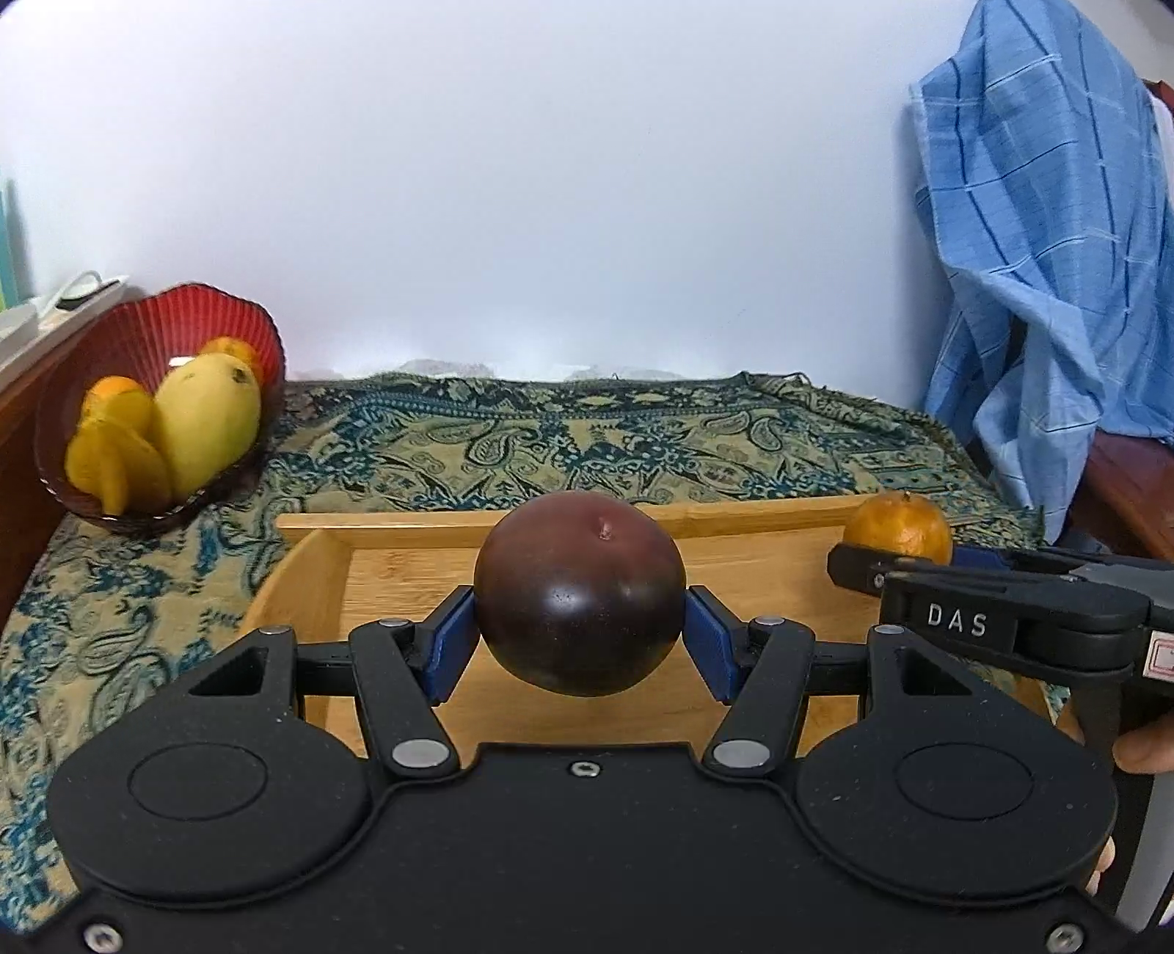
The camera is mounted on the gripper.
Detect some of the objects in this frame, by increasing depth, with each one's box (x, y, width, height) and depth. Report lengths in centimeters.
1. orange fruit: [843, 491, 110, 73], 19.8 cm
2. wooden tray: [243, 496, 635, 266], 25.8 cm
3. yellow mango: [153, 352, 108, 147], 27.8 cm
4. orange fruit: [200, 336, 63, 49], 34.9 cm
5. patterned tablecloth: [0, 374, 1038, 556], 36.8 cm

